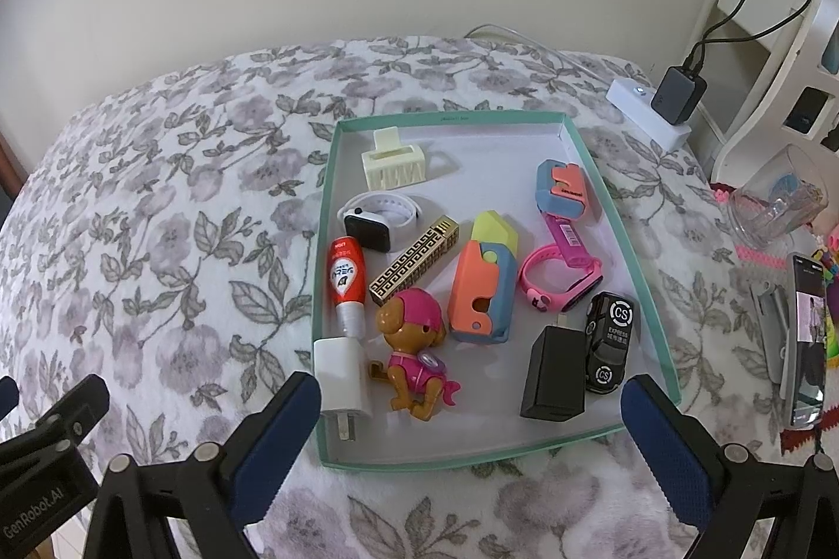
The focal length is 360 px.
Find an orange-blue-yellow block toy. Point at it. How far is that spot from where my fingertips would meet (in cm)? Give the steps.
Where the fingertips would meet: at (471, 368), depth ≈ 12.9 cm
Orange-blue-yellow block toy: at (481, 284), depth ≈ 23.2 cm
Forward = object depth − fingertip depth = 23.2 − 12.9 = 10.3 cm
Right of the fingertips ≈ 0.7 cm
Down from the fingertips ≈ -2.6 cm
Straight-line distance = √(forward² + right² + down²) = √(10.3² + 0.7² + (-2.6)²) = 10.6 cm
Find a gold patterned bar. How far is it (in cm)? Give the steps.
Position in the image: (415, 260)
Opposite edges: (373, 301), (456, 223)
Apparent size = √((456 − 373)² + (301 − 223)²) = 114 px
True size ≈ 8.0 cm
Depth = focal length × true size ÷ apparent size = 360 × 8.0 ÷ 114 = 25.3 cm
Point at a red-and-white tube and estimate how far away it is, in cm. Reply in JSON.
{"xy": [346, 284], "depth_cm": 22.8}
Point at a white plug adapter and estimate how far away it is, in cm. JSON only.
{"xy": [343, 377], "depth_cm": 18.1}
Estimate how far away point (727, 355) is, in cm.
24.2
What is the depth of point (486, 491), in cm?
18.9
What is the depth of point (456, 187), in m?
0.302
